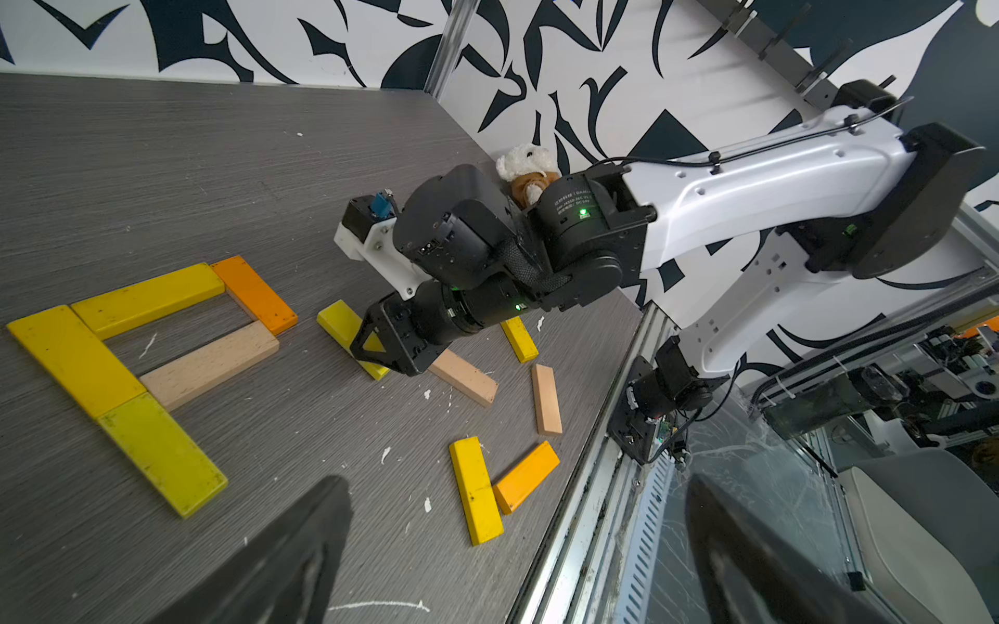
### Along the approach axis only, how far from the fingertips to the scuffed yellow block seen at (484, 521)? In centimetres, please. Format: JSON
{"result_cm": 14.8}

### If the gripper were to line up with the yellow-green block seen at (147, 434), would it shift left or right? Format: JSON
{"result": "left"}

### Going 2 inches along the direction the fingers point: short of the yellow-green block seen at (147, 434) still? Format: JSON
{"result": true}

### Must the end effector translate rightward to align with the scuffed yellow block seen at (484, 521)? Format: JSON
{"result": false}

